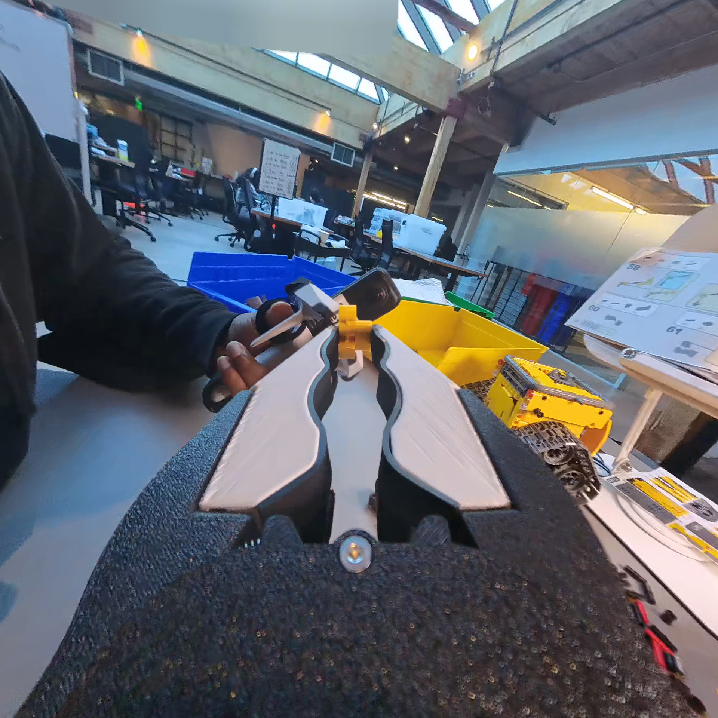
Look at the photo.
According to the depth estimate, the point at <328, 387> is 4.1in from the camera.
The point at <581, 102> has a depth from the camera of 162.7in.
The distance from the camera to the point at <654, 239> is 135.4in.
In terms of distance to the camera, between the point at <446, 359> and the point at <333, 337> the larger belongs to the point at <446, 359>.
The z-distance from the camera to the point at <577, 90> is 160.4in.
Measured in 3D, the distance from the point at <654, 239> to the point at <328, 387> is 194.8in.
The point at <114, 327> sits 12.3in from the camera.
